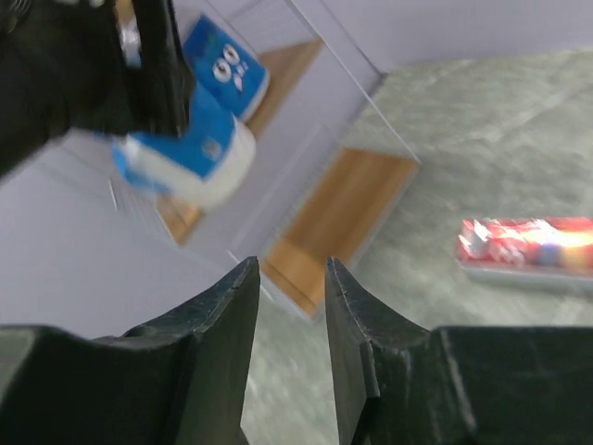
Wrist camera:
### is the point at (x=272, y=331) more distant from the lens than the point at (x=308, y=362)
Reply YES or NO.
YES.

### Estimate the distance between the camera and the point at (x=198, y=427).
~7.4 cm.

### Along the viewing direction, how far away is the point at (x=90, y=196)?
~58.8 cm.

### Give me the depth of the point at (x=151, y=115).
~24.2 cm.

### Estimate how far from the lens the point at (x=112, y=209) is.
~61.0 cm.

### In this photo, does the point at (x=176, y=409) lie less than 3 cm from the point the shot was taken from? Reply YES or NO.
NO.

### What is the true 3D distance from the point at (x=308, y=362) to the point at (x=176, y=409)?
~48.4 cm.

